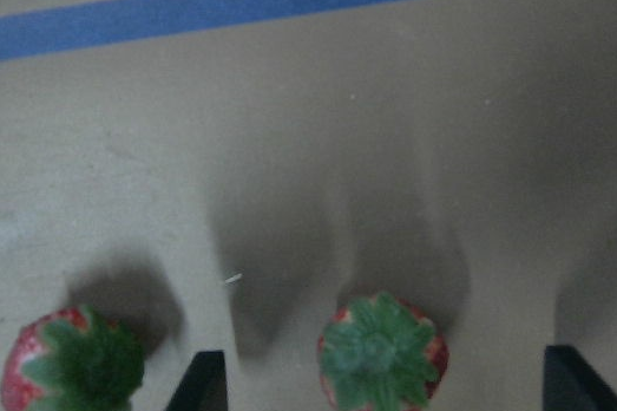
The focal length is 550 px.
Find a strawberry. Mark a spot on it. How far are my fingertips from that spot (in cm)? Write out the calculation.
Where the fingertips would meet: at (381, 363), depth ≈ 16.0 cm
Strawberry: at (74, 365), depth ≈ 12.6 cm
Forward = object depth − fingertip depth = 12.6 − 16.0 = -3.4 cm
Right of the fingertips ≈ -7.3 cm
Down from the fingertips ≈ -1.2 cm
Distance = √(forward² + right² + down²) = √((-3.4)² + (-7.3)² + (-1.2)²) = 8.1 cm
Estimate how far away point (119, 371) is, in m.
0.134
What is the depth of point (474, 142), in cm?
14.0
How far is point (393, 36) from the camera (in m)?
0.133
